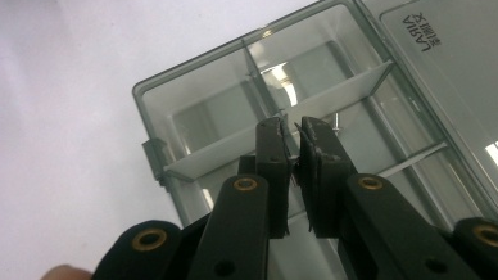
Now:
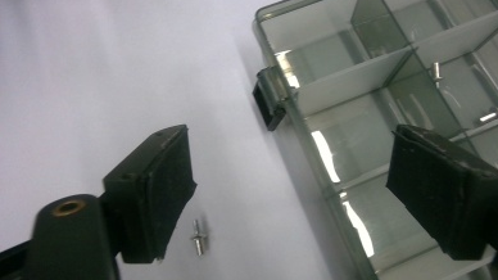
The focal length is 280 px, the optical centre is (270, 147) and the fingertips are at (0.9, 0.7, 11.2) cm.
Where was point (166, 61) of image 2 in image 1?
[75, 122]
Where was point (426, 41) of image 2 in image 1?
[300, 105]
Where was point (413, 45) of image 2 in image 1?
[283, 112]
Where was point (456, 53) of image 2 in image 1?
[355, 97]
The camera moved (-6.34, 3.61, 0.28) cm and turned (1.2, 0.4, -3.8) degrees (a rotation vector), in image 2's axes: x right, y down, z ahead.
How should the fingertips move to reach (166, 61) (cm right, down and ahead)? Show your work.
Same point in image 1: (75, 122)
Lens distortion: small
Without the rotation = (75, 122) rotated by (-1.2, -0.4, 3.8) degrees = (74, 115)
Parallax in x = 74 − 166 = -92 px
Pixels from centre = 74 − 270 = -196 px
Depth = (focal length × move right − pixels from centre × move ahead) / parallax = (280 × (-6.34) − (-196) × 0.28) / (-92) = (-1775.2 − (-54.88)) / (-92) = -1720.32 / (-92) = 18.7 cm
Right of the camera = (x − centre x) × depth / focal length = (166 − 270) × 18.7 / 280 = -6.9 cm
Down from the camera = (y − centre y) × depth / focal length = (61 − 147) × 18.7 / 280 = -5.7 cm
From the fingertips = (right, down, depth) − fingertips = (-6.9, -5.7, 18.7) − (0.9, 0.7, 11.2) = (-7.8, -6.4, 7.5) cm
Is that point where the fingertips would close? no
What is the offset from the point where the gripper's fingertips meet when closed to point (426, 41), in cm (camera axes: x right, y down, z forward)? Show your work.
Same point in image 1: (300, 105)
Lens distortion: small
Without the rotation = (300, 105) rotated by (-1.2, -0.4, 3.8) degrees = (300, 113)
Parallax in x = 300 − 426 = -126 px
Pixels from centre = 300 − 270 = 30 px
Depth = (focal length × move right − pixels from centre × move ahead) / parallax = (280 × (-6.34) − 30 × 0.28) / (-126) = (-1775.2 − 8.4) / (-126) = -1783.6 / (-126) = 14.2 cm
Right of the camera = (x − centre x) × depth / focal length = (426 − 270) × 14.2 / 280 = 7.9 cm
Down from the camera = (y − centre y) × depth / focal length = (41 − 147) × 14.2 / 280 = -5.4 cm
From the fingertips = (right, down, depth) − fingertips = (7.9, -5.4, 14.2) − (0.9, 0.7, 11.2) = (7.0, -6.1, 3.0) cm
Is that point where the fingertips would close? no
